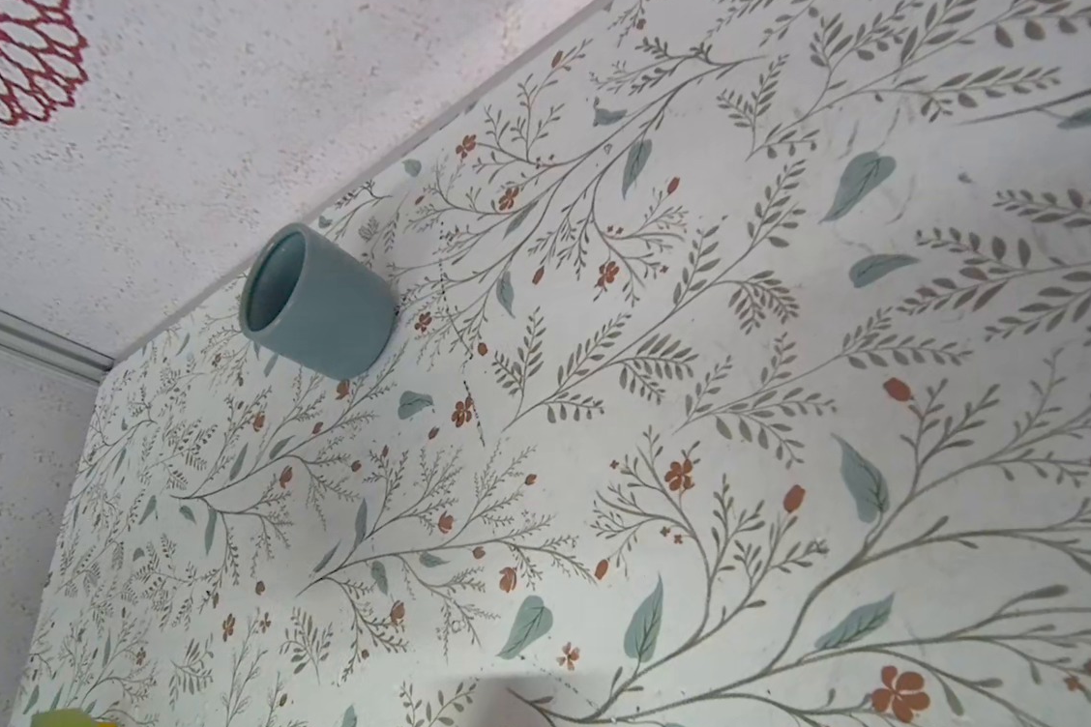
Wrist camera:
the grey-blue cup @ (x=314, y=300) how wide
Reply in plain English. To fit around the grey-blue cup @ (x=314, y=300), the fingers should spread 72 millimeters.
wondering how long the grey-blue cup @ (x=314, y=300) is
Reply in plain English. The span of the grey-blue cup @ (x=314, y=300) along its longest direction is 103 millimeters.
